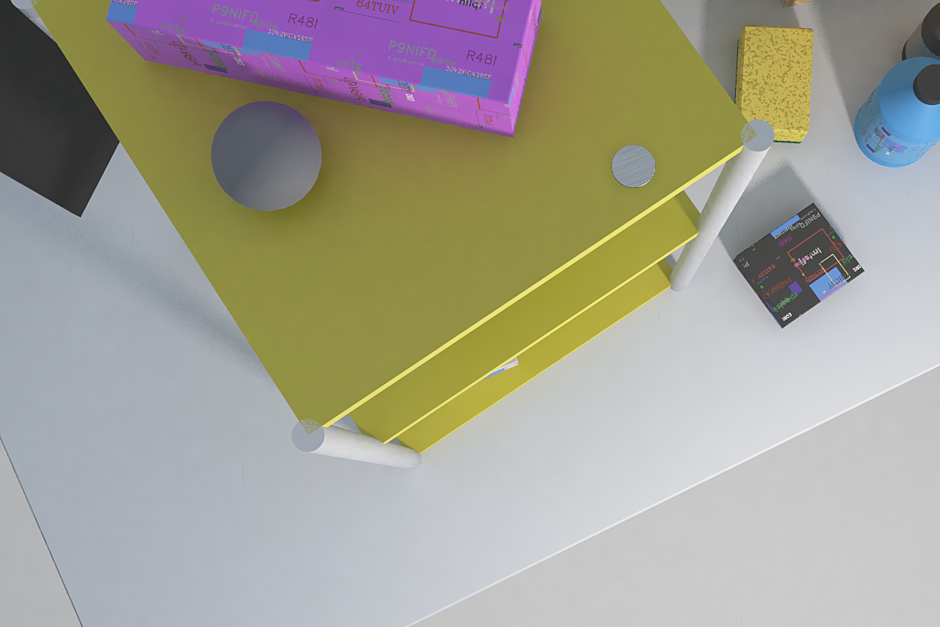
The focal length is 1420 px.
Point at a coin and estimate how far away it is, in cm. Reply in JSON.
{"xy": [633, 166], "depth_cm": 74.7}
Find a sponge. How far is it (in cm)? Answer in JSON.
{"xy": [775, 78], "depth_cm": 123.9}
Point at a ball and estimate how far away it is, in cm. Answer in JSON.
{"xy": [266, 156], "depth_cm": 70.5}
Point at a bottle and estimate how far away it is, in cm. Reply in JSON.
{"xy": [901, 114], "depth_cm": 115.4}
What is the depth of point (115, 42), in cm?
77.6
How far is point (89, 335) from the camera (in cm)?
129.0
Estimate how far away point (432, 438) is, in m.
1.24
